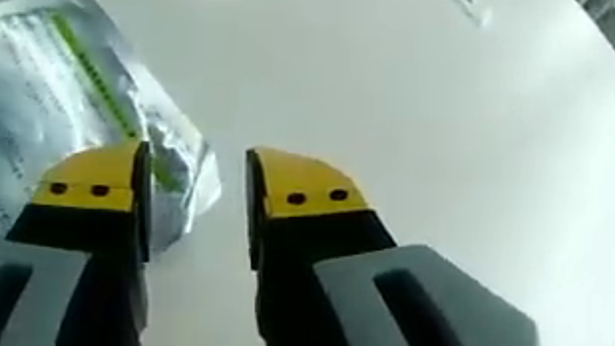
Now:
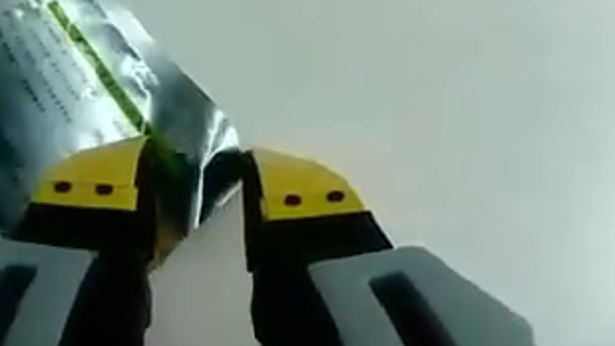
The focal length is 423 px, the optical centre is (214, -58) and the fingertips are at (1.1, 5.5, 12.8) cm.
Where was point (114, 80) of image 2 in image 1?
[110, 95]
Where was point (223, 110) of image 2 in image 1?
[203, 136]
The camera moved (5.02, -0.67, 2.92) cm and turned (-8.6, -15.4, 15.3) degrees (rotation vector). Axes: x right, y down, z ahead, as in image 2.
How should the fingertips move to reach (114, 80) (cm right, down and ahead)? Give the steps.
Same point in image 1: (110, 95)
Lens distortion: large, but it mostly cancels out here
With the camera's turn undone = (110, 95) rotated by (8.6, 15.4, -15.3) degrees = (260, 31)
Disparity in x = 260 − 114 = 146 px
Pixels from centre = 260 − 214 = 46 px
Depth = (focal length × move right − pixels from centre × move ahead) / disparity = (423 × 5.02 − 46 × 2.92) / 146 = (2123.46 − 134.32) / 146 = 1989.14 / 146 = 13.6 cm
Right of the camera ≈ -3.4 cm
Down from the camera ≈ 4.7 cm
From the fingertips = (right, down, depth) − fingertips = (-3.4, 4.7, 13.6) − (1.1, 5.5, 12.8) = (-4.5, -0.8, 0.8) cm
Would closing now pinch that exact spot? maybe
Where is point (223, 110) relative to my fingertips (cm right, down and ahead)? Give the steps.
Same point in image 1: (203, 136)
Lens distortion: large, but it mostly cancels out here
With the camera's turn undone = (203, 136) rotated by (8.6, 15.4, -15.3) degrees = (359, 52)
Disparity in x = 359 − 223 = 136 px
Pixels from centre = 359 − 214 = 145 px
Depth = (focal length × move right − pixels from centre × move ahead) / disparity = (423 × 5.02 − 145 × 2.92) / 136 = (2123.46 − 423.4) / 136 = 1700.06 / 136 = 12.5 cm
Right of the camera ≈ 0.3 cm
Down from the camera ≈ 5.3 cm
From the fingertips = (right, down, depth) − fingertips = (0.3, 5.3, 12.5) − (1.1, 5.5, 12.8) = (-0.8, -0.2, -0.3) cm
Would closing now pinch that exact spot? yes
